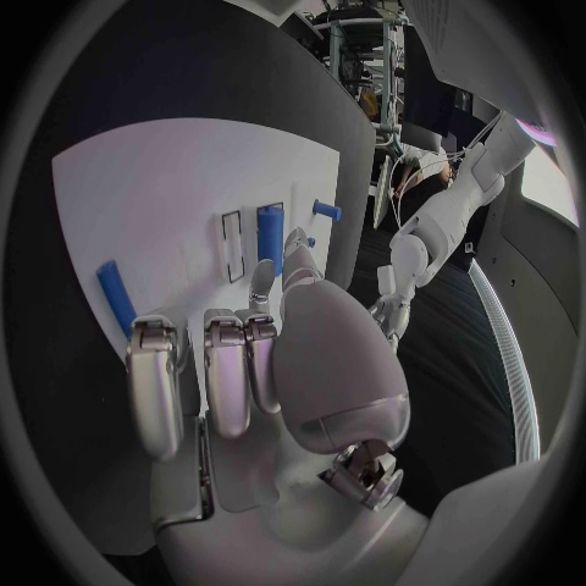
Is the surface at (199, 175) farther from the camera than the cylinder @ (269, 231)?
no

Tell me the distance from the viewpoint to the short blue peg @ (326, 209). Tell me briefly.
23.5 cm from the camera.

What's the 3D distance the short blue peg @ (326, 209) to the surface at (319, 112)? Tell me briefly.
13.0 cm or so.

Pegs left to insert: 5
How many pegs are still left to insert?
5 pegs

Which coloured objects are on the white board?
Blue rod-shaped pieces are on the white board.

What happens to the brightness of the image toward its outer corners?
The corners fade to black around the rounded view of the lens.

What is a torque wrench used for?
It is used to tighten a bolt or nut to a set torque.

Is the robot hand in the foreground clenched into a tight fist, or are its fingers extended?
Its fingers are extended

